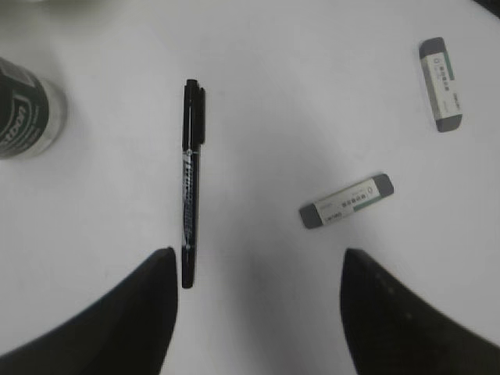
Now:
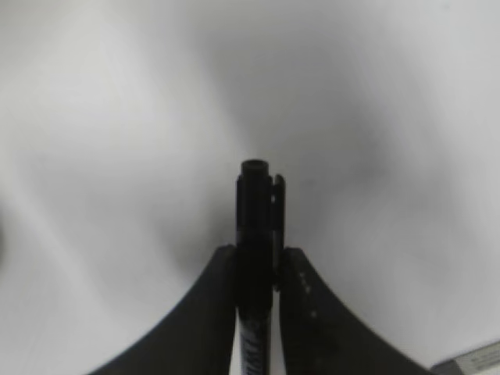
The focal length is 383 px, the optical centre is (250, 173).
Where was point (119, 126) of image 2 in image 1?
[132, 60]
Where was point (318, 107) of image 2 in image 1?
[220, 55]
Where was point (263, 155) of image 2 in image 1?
[196, 76]
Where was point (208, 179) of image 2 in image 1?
[170, 87]
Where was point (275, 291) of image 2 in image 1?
[201, 147]
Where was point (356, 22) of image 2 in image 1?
[233, 21]
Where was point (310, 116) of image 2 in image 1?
[217, 59]
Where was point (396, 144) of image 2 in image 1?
[256, 73]
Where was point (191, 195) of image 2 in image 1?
[162, 95]
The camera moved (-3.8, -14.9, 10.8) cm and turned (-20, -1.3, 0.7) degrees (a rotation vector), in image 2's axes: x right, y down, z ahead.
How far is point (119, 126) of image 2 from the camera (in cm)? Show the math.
Match in image 1: (132, 60)
Lens distortion: small
Corrected for the turn = (132, 60) rotated by (20, 1.3, -0.7) degrees = (118, -106)
Disparity in y = -106 - 126 = -232 px
Pixels from centre = -106 - 173 = -279 px
Depth = (focal length × move down - pixels from centre × move ahead) / disparity = (383 × (-14.9) - (-279) × 10.8) / (-232) = (-5706.7 - (-3013.2)) / (-232) = -2693.5 / (-232) = 11.6 cm
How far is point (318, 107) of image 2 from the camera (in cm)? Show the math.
Match in image 1: (220, 55)
Lens distortion: small
Corrected for the turn = (220, 55) rotated by (20, 1.3, -0.7) degrees = (221, -116)
Disparity in y = -116 - 107 = -223 px
Pixels from centre = -116 - 173 = -289 px
Depth = (focal length × move down - pixels from centre × move ahead) / disparity = (383 × (-14.9) - (-289) × 10.8) / (-223) = (-5706.7 - (-3121.2)) / (-223) = -2585.5 / (-223) = 11.6 cm
